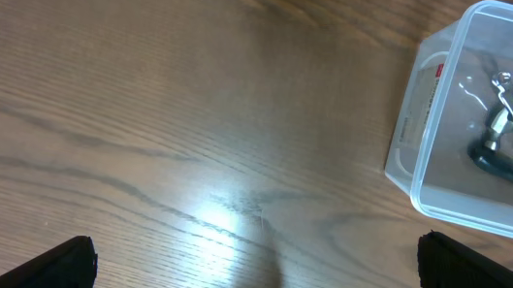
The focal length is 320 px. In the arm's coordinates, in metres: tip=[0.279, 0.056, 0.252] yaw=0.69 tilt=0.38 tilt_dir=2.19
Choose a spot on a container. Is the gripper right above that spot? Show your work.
Container: at (507, 38)
Going straight down, the gripper lands at: (259, 150)
Offset right in the image ≈ 0.242 m
Offset up in the image ≈ 0.118 m
Image right, in the arm's axes = (cos(yaw), sin(yaw)) = (cos(0.69), sin(0.69)) = (0.771, 0.637)
Image up, in the arm's axes = (-sin(yaw), cos(yaw)) = (-0.637, 0.771)
Move = offset right × image right + offset up × image up = 0.242 × (0.771, 0.637) + 0.118 × (-0.637, 0.771) = (0.111, 0.245) m
Goal = tip + move = (0.279, 0.056) + (0.111, 0.245) = (0.390, 0.301) m
Distance to move = √(0.111² + 0.245²) = 0.269 m
Lined up (within 0.02 m)? 0.269 ≥ 0.02, so no
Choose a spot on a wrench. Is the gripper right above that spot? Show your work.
Wrench: at (500, 81)
Going straight down, the gripper lands at: (259, 150)
Offset right in the image ≈ 0.271 m
Offset up in the image ≈ 0.081 m
Image right, in the arm's axes = (cos(yaw), sin(yaw)) = (cos(0.69), sin(0.69)) = (0.771, 0.637)
Image up, in the arm's axes = (-sin(yaw), cos(yaw)) = (-0.637, 0.771)
Move = offset right × image right + offset up × image up = 0.271 × (0.771, 0.637) + 0.081 × (-0.637, 0.771) = (0.157, 0.235) m
Goal = tip + move = (0.279, 0.056) + (0.157, 0.235) = (0.436, 0.291) m
Distance to move = √(0.157² + 0.235²) = 0.283 m
Lined up (within 0.02 m)? 0.283 ≥ 0.02, so no
